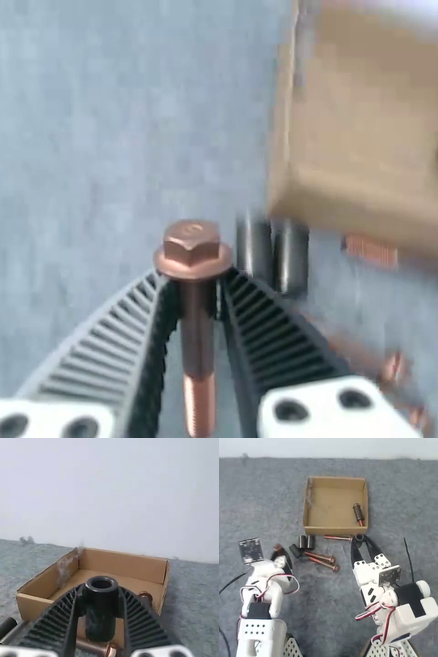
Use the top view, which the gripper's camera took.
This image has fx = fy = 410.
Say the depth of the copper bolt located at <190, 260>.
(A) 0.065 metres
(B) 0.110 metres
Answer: (B) 0.110 metres
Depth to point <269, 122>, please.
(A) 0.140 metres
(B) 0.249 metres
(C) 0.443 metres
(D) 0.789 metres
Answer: (B) 0.249 metres
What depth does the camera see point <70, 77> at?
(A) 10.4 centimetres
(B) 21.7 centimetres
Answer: (B) 21.7 centimetres
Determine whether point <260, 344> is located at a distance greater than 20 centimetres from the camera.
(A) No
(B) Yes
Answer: (A) No
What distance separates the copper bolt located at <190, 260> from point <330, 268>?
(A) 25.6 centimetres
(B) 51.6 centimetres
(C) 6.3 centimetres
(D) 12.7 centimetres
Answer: (D) 12.7 centimetres
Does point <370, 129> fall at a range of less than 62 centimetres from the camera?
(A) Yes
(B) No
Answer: (A) Yes
